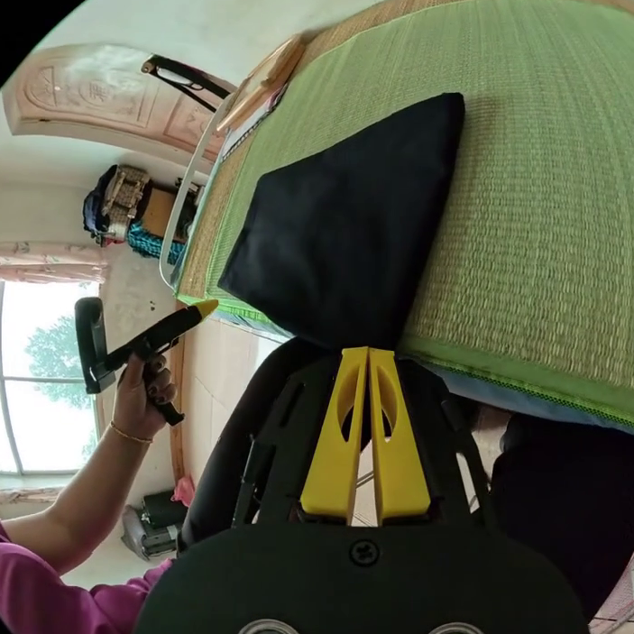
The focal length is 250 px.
range to the spot at pixel x=271, y=384 - 18.0 in
deeper object, the spot at pixel x=565, y=380 vs the spot at pixel x=374, y=337 - the spot at pixel x=374, y=337
range to the spot at pixel x=227, y=219 - 39.2 in
the spot at pixel x=463, y=154 z-depth - 13.9 in
the spot at pixel x=463, y=154 to the spot at pixel x=448, y=156 dist - 1.4 in
nearer of the spot at pixel x=548, y=165 and the spot at pixel x=448, y=156 - the spot at pixel x=548, y=165
